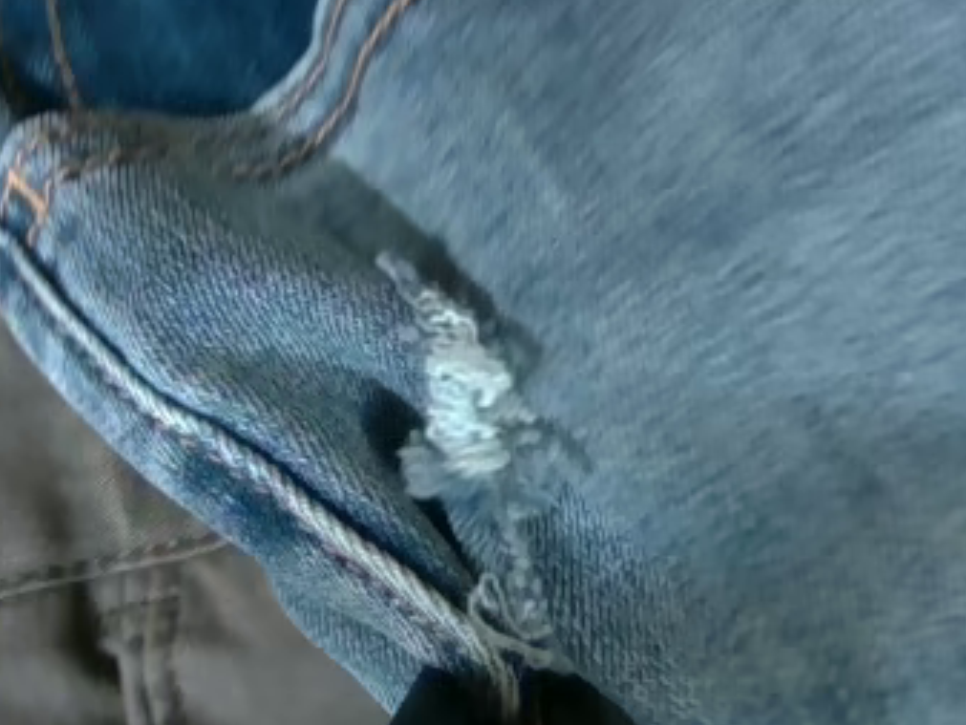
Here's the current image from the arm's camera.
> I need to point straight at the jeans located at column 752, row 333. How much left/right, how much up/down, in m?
It needs 0.032 meters to the right and 0.022 meters up.
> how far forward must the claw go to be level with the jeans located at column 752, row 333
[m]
Approximately 0.037 meters.
